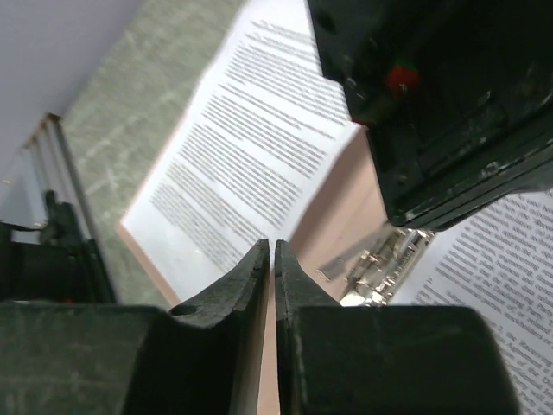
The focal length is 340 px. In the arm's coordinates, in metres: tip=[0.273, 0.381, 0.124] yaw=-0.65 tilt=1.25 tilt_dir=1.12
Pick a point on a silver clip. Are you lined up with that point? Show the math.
Silver clip: pixel (384, 264)
Where the gripper would land if lowered vertically: (355, 273)
Error right in the image ≈ 0.021 m
Error up in the image ≈ 0.004 m
Image right, in the arm's axes = (cos(yaw), sin(yaw)) = (cos(-0.65), sin(-0.65)) = (0.796, -0.605)
Image up, in the arm's axes = (-sin(yaw), cos(yaw)) = (0.605, 0.796)
Move = error right × image right + error up × image up = 0.021 × (0.796, -0.605) + 0.004 × (0.605, 0.796) = (0.019, -0.010) m
Goal = tip + move = (0.273, 0.381) + (0.019, -0.010) = (0.292, 0.371) m
Length of the move = √(0.019² + (-0.010)²) = 0.021 m
Lined up (within 0.02 m)? 0.021 ≥ 0.02, so no
